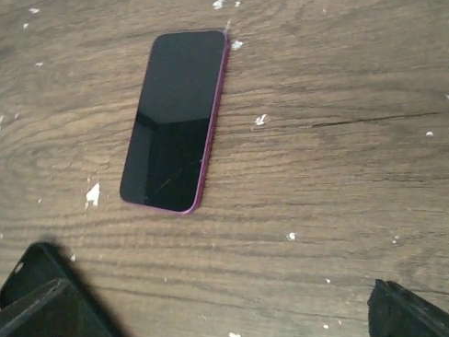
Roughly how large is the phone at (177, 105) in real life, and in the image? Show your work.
Physical size: about 14.5 cm
Edges: (157, 207), (192, 31)
Apparent size = sqrt((192 - 157)^2 + (207 - 31)^2) = 179 px
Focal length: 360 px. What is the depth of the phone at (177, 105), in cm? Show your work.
Depth = focal length * physical size / apparent size = 360 * 14.5 / 179 = 29.2 cm
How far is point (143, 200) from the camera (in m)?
0.279
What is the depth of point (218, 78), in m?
0.274
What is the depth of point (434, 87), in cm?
21.8
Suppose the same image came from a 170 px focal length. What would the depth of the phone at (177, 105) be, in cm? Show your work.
Depth = focal length * physical size / apparent size = 170 * 14.5 / 179 = 13.8 cm
